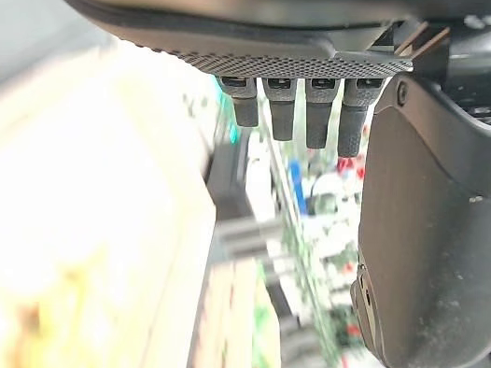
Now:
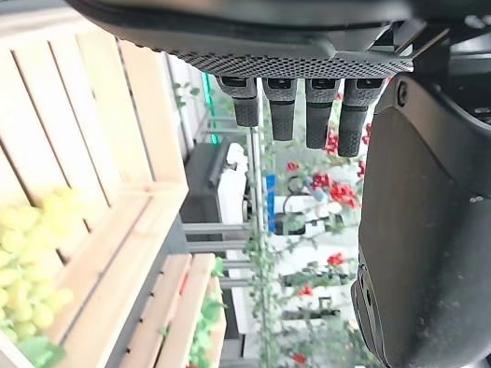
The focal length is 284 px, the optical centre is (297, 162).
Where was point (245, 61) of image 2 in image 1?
on the gripper
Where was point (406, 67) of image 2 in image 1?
on the gripper
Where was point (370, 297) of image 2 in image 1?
on the gripper
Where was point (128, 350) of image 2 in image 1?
out of view
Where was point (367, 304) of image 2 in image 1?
on the gripper
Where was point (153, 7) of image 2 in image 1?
on the gripper
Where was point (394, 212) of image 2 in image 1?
on the gripper
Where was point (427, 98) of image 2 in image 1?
on the gripper
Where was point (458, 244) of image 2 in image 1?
on the gripper
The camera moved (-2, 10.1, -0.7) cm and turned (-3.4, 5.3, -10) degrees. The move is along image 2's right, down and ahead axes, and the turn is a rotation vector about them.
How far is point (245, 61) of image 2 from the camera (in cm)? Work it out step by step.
Same point in image 1: it moves with the camera, so can't triangulate
Depth by eye ≈ 7.6 cm
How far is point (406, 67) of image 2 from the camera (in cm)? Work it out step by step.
Same point in image 1: it moves with the camera, so can't triangulate
Depth by eye ≈ 7.4 cm
